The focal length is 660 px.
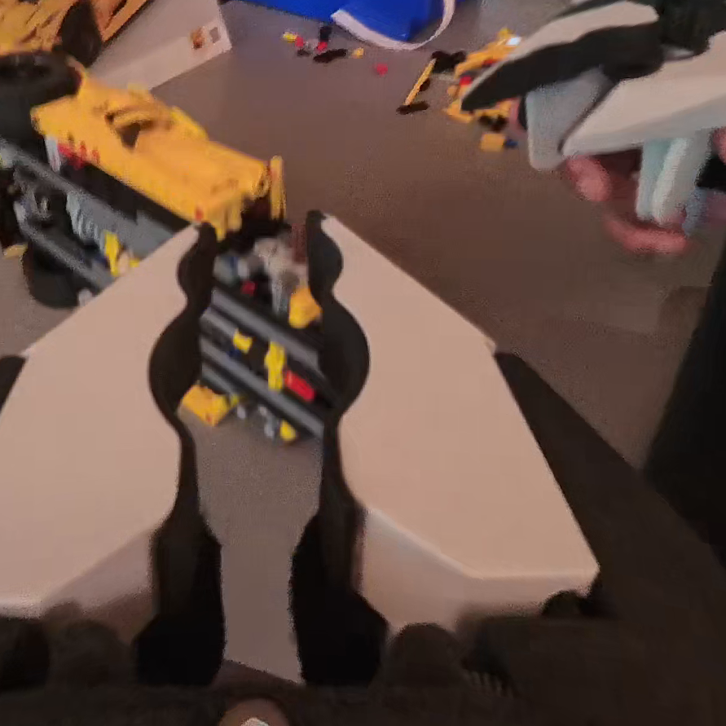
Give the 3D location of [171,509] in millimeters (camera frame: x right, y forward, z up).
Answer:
(-22, 72, -15)

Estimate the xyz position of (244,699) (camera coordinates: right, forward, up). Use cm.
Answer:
(-1.0, 5.5, -2.6)

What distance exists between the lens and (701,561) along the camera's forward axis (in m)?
0.076

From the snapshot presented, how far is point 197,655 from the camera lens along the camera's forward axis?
23.7 cm

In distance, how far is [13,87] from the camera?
0.248 meters

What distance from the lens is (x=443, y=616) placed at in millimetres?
70

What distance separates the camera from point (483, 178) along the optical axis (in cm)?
45.0

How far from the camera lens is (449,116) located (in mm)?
503

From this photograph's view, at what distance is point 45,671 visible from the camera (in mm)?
62

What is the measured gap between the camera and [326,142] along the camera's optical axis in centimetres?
46.6

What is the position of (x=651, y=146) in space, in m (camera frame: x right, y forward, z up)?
(0.096, 0.233, 0.076)

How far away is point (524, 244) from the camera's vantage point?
0.408 meters
